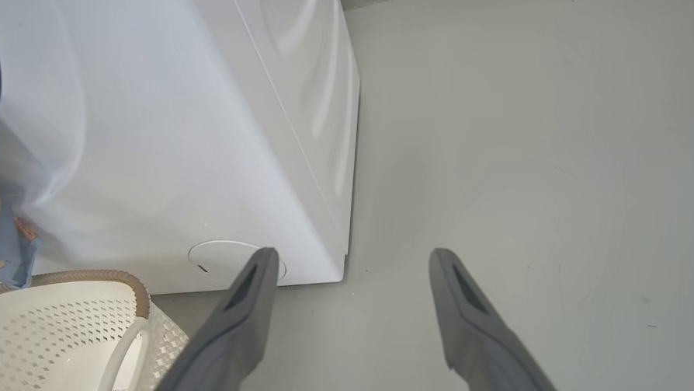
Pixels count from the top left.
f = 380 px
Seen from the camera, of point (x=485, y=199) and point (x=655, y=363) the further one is point (x=485, y=199).
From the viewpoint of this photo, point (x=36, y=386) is 18.4 inches away.
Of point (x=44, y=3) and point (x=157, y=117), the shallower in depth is point (x=44, y=3).
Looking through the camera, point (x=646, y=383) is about 12.7 inches away.
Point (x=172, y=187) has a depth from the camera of 12.6 inches.
